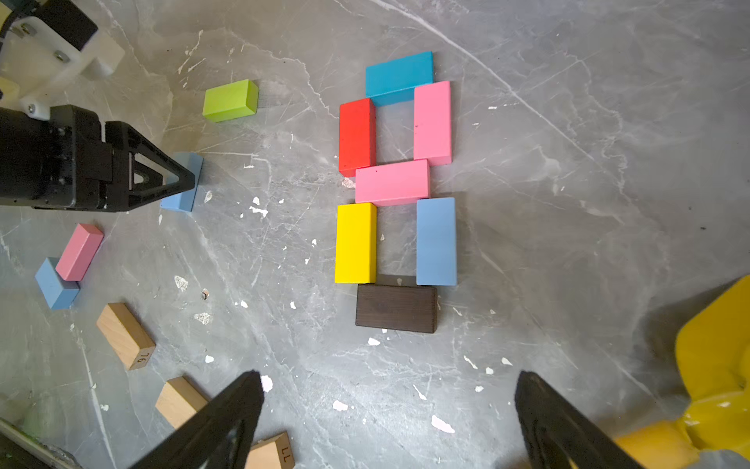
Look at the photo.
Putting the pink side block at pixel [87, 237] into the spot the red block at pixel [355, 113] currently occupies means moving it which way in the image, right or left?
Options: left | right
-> right
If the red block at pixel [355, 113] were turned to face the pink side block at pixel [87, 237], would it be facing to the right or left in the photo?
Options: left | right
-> left
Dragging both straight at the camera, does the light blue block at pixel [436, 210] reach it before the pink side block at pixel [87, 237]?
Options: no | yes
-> yes
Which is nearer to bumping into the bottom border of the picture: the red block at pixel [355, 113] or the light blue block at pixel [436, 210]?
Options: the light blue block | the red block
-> the light blue block
